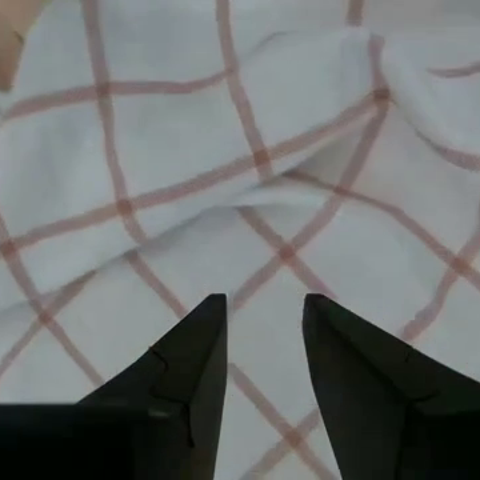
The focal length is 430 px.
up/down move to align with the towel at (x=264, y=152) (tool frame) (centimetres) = up 2
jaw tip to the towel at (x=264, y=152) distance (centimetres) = 12
